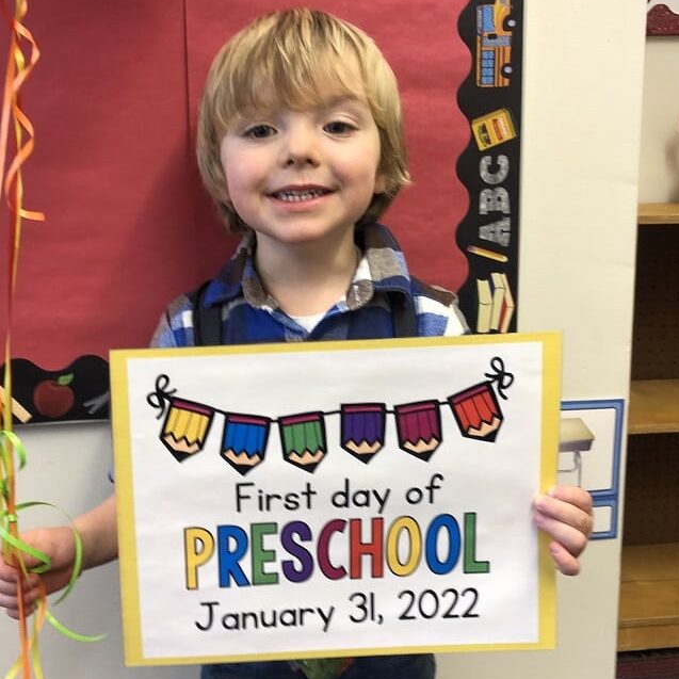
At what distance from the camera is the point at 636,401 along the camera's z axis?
1842 millimetres

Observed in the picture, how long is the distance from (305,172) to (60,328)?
1.19ft

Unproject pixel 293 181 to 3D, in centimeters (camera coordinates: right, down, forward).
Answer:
(-4, -14, 73)

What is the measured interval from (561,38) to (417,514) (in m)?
0.58

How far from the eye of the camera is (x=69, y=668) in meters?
1.00

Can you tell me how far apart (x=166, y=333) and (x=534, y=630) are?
1.47 ft

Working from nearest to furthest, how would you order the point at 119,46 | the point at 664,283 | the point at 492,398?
the point at 492,398
the point at 119,46
the point at 664,283

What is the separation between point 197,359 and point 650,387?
1.53m

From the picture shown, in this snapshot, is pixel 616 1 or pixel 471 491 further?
pixel 616 1

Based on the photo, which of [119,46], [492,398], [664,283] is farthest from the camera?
[664,283]

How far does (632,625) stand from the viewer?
5.92 feet

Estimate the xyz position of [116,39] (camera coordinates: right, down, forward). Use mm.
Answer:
(-237, -318, 872)

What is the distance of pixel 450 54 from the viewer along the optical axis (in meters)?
0.93

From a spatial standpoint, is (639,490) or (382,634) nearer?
(382,634)

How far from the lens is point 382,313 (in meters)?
0.81

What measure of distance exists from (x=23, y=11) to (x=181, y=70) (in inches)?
11.2

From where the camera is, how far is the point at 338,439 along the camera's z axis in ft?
2.31

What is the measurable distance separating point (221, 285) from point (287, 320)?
82 millimetres

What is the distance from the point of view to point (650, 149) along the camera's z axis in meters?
1.89

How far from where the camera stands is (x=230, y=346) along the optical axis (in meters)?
0.68

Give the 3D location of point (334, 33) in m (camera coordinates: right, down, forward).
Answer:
(-0.01, -0.28, 0.76)

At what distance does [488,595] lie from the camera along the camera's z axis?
73 cm

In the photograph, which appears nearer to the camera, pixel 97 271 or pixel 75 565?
pixel 75 565
